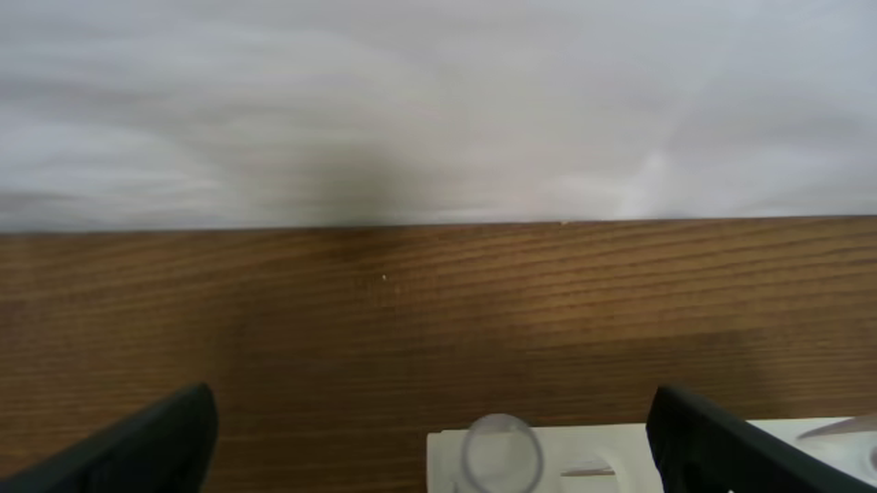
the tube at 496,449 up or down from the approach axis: down
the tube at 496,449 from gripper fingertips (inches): 5.0
